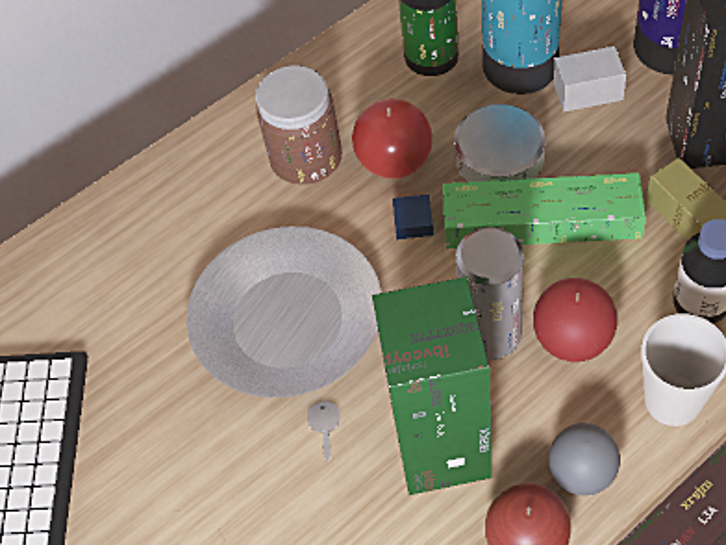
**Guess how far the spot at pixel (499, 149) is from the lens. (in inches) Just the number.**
44.4

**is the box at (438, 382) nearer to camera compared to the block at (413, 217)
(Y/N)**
Y

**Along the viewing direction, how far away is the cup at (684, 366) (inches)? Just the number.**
39.9

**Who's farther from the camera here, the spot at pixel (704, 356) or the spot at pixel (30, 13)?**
spot at pixel (30, 13)

